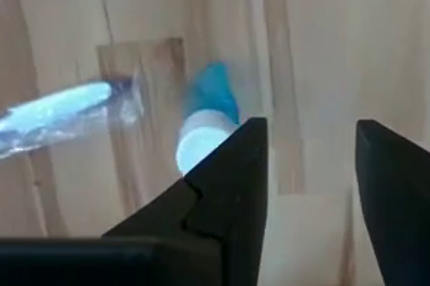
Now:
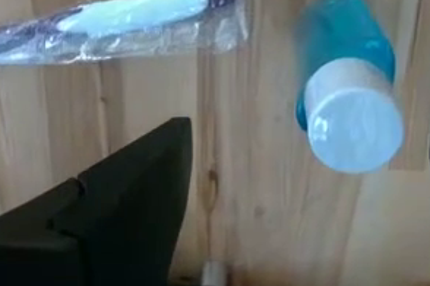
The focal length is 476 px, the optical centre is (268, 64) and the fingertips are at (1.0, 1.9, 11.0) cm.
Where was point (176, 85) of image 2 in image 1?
[96, 160]
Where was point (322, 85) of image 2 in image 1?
[184, 133]
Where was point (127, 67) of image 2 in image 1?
[54, 152]
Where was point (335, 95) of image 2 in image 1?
[188, 136]
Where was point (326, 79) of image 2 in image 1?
[186, 128]
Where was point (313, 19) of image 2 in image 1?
[192, 89]
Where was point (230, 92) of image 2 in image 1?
[140, 158]
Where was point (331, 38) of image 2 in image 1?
[202, 100]
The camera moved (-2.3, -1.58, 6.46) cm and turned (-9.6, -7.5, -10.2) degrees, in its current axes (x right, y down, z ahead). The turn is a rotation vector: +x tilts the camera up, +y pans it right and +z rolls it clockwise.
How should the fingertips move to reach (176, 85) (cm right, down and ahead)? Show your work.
Same point in image 1: (96, 160)
Lens distortion: small
Corrected for the turn = (96, 160) rotated by (9.6, 7.5, 10.2) degrees = (159, 52)
Shift in y = 52 - 85 = -33 px
Pixels from centre = 52 - 64 = -12 px
Depth = (focal length × move down - pixels from centre × move ahead) / shift = (476 × (-1.58) - (-12) × 6.46) / (-33) = (-752.08 - (-77.52)) / (-33) = -674.56 / (-33) = 20.4 cm
Right of the camera = (x - centre x) × depth / focal length = (176 - 268) × 20.4 / 476 = -3.9 cm
Down from the camera = (y - centre y) × depth / focal length = (85 - 64) × 20.4 / 476 = 0.9 cm
Offset = (right, down, depth) - fingertips = (-3.9, 0.9, 20.4) - (1.0, 1.9, 11.0) = (-4.9, -1.0, 9.4) cm
Is that point where the fingertips would close? no
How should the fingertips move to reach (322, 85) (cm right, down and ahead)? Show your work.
Same point in image 1: (184, 133)
Lens distortion: small
Corrected for the turn = (184, 133) rotated by (9.6, 7.5, 10.2) degrees = (244, 43)
Shift in x = 244 - 322 = -78 px
Pixels from centre = 244 - 268 = -24 px
Depth = (focal length × move right - pixels from centre × move ahead) / shift = (476 × (-2.3) - (-24) × 6.46) / (-78) = (-1094.8 - (-155.04)) / (-78) = -939.76 / (-78) = 12.0 cm
Right of the camera = (x - centre x) × depth / focal length = (322 - 268) × 12.0 / 476 = 1.4 cm
Down from the camera = (y - centre y) × depth / focal length = (85 - 64) × 12.0 / 476 = 0.5 cm
Offset = (right, down, depth) - fingertips = (1.4, 0.5, 12.0) - (1.0, 1.9, 11.0) = (0.4, -1.4, 1.0) cm
Is that point where the fingertips would close? maybe
